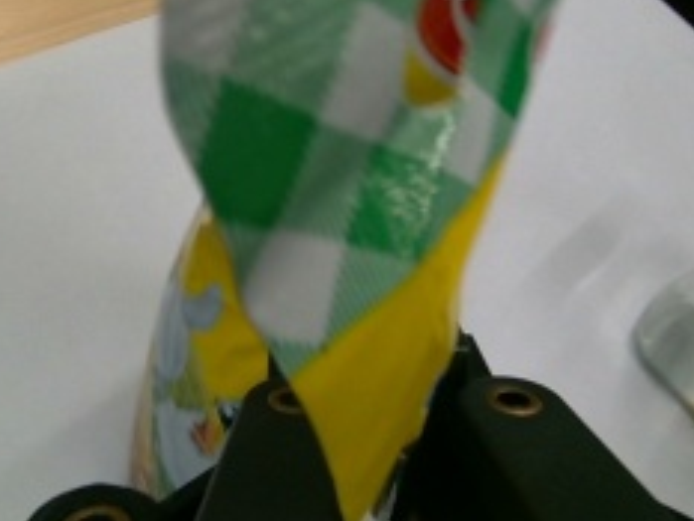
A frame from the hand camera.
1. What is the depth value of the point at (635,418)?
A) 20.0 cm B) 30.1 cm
B
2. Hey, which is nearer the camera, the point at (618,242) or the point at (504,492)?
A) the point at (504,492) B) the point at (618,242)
A
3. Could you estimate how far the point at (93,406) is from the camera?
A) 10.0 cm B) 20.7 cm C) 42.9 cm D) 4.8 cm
B
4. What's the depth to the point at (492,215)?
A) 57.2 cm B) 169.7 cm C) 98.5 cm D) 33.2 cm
D
